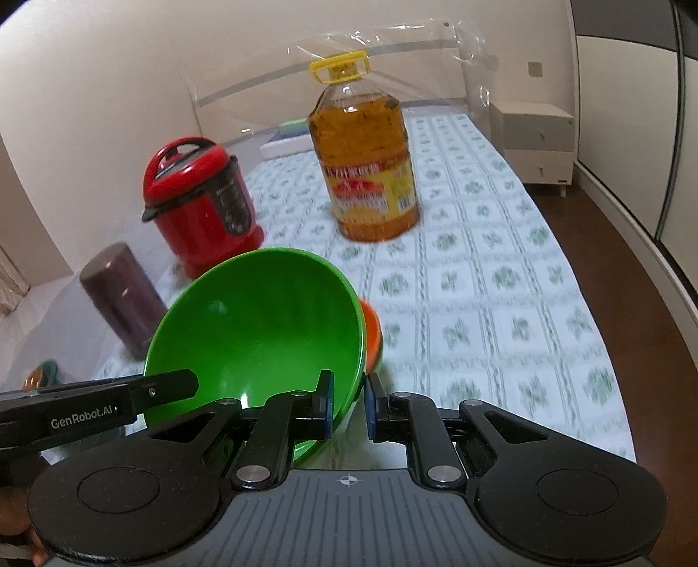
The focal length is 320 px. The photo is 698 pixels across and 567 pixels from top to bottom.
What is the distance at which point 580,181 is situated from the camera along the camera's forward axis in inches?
58.49

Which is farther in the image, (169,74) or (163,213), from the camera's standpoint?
(169,74)

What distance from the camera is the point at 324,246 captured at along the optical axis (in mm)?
630

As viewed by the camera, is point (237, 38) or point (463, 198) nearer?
point (463, 198)

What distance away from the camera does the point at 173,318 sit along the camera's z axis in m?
0.183

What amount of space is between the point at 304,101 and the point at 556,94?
1.485m

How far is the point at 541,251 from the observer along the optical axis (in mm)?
473

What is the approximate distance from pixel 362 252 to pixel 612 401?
18.45 inches

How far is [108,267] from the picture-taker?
0.408 metres

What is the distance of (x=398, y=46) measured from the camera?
1304 mm

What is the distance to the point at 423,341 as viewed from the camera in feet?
1.340

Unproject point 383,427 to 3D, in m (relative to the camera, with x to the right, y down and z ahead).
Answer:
(0.011, 0.038, 0.092)

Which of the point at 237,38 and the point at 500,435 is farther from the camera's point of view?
the point at 237,38

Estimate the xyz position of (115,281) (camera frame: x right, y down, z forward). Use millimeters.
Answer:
(-369, -30, 422)

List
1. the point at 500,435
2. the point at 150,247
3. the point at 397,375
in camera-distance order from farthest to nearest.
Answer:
the point at 150,247 > the point at 397,375 > the point at 500,435

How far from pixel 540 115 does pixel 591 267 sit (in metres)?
0.782

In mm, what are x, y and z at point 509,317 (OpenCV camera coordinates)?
(217, 23, 399)

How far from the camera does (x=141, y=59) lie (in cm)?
113.0

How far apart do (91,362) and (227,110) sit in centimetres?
172.2

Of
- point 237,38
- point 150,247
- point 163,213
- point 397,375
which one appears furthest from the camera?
point 237,38

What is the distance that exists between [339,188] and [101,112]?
4.485ft

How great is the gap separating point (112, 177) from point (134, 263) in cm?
109.8

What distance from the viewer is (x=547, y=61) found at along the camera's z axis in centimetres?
120.4
